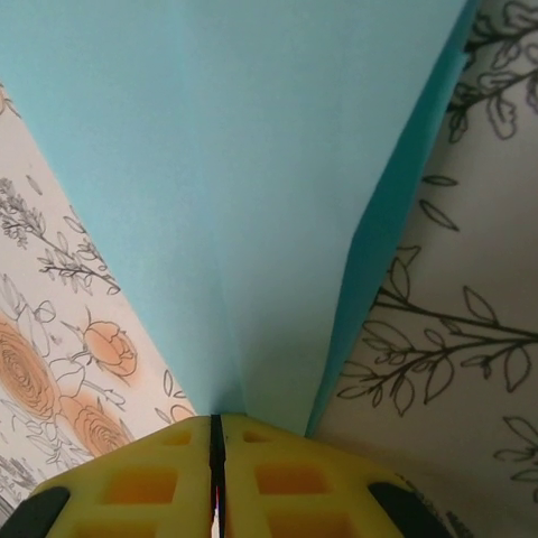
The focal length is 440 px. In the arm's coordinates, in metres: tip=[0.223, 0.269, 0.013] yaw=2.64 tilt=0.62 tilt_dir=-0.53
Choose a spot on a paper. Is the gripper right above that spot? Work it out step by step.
Paper: pixel (220, 169)
Where the gripper would land: (227, 424)
Gap right in the image ≈ 0.002 m
Gap up in the image ≈ 0.057 m
Image right, in the arm's axes = (cos(yaw), sin(yaw)) = (cos(2.64), sin(2.64)) = (-0.877, 0.481)
Image up, in the arm's axes = (-sin(yaw), cos(yaw)) = (-0.481, -0.877)
Move = gap right × image right + gap up × image up = 0.002 × (-0.877, 0.481) + 0.057 × (-0.481, -0.877) = (-0.029, -0.049) m
Goal = tip + move = (0.223, 0.269) + (-0.029, -0.049) = (0.194, 0.220) m
Length of the move = √((-0.029)² + (-0.049)²) = 0.057 m
Lined up (within 0.02 m)? 0.057 ≥ 0.02, so no
